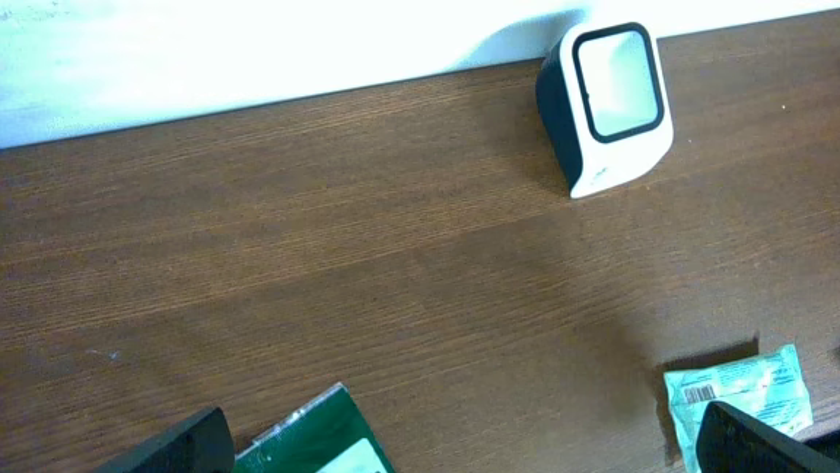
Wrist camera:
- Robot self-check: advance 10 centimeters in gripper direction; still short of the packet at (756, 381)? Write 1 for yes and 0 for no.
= 1
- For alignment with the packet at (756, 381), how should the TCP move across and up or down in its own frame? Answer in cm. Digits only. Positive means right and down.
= +24.6, +19.5
